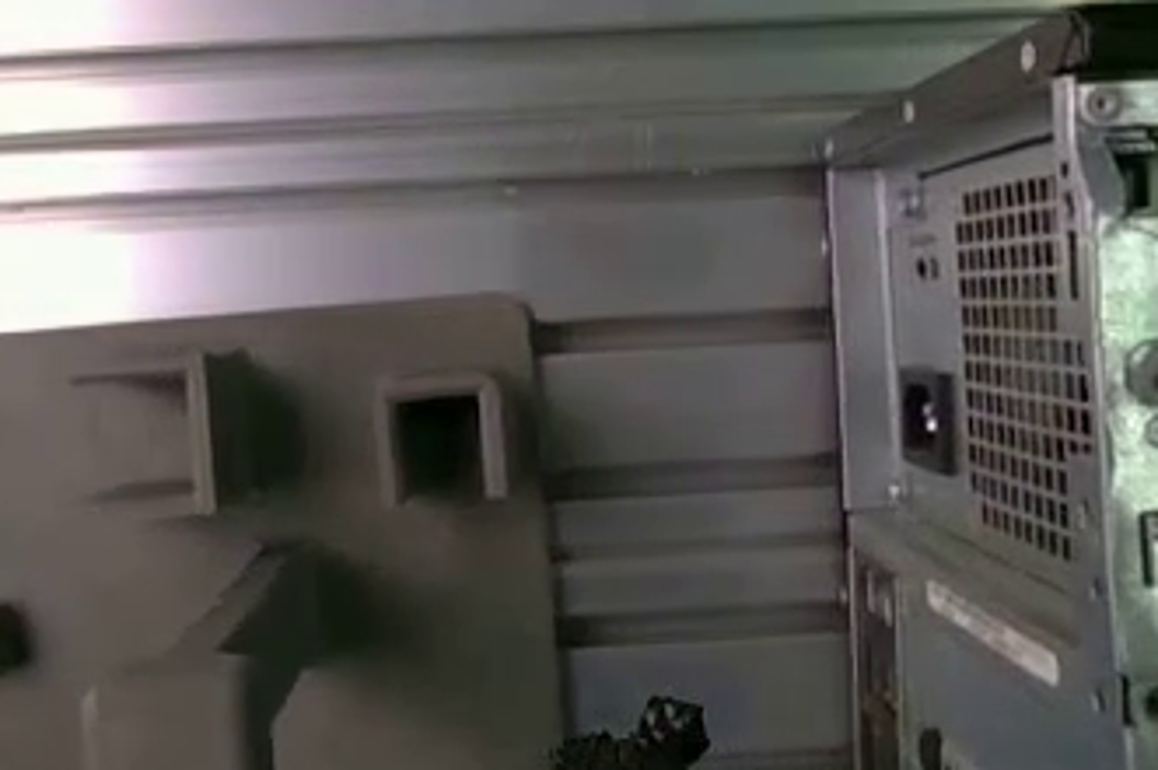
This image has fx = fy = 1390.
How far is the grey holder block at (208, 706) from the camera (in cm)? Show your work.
Real size ≈ 2.8 cm
Edge pixels: (108, 677), (270, 725)
Size in pixels = √((270 − 108)² + (725 − 677)²) = 169 px
Distance = focal length × real size ÷ size in pixels = 1390 × 2.8 ÷ 169 = 23.0 cm
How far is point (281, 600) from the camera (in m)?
0.321
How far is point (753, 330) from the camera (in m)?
0.380
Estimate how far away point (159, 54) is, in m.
0.377
